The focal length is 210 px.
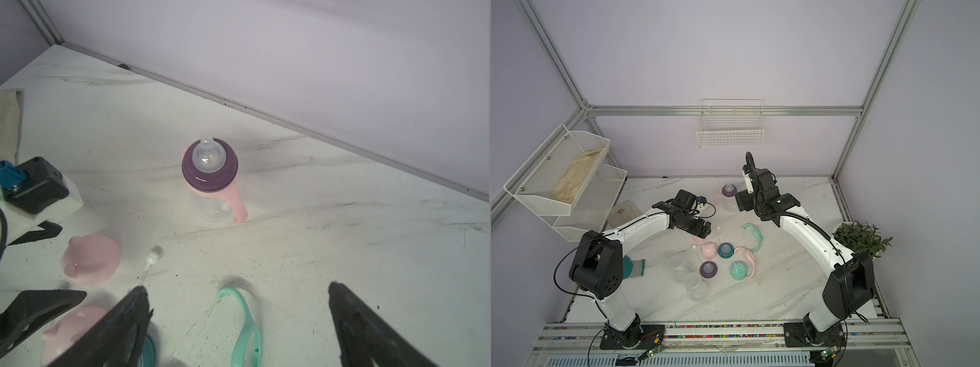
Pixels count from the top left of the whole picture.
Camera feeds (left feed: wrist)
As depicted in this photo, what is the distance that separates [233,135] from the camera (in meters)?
0.436

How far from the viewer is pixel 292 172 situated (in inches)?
16.18

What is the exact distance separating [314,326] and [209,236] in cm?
20.0

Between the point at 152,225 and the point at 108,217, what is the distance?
0.254 ft

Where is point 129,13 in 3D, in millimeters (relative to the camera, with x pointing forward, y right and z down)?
(413, -240, -331)

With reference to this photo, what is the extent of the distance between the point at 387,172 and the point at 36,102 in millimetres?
764

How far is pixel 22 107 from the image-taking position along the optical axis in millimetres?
426

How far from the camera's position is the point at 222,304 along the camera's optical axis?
12.13 inches

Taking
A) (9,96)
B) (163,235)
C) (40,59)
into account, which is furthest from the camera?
(40,59)

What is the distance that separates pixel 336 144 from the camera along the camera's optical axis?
45.5 centimetres

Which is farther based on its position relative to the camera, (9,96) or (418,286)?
(9,96)

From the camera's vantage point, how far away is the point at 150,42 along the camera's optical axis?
0.453m

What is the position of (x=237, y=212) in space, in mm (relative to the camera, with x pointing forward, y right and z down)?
(266, -10, 34)

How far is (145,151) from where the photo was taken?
405mm

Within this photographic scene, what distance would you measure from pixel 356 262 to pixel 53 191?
40.6 cm

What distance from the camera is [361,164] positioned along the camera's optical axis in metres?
0.431

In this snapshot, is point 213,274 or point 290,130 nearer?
point 213,274
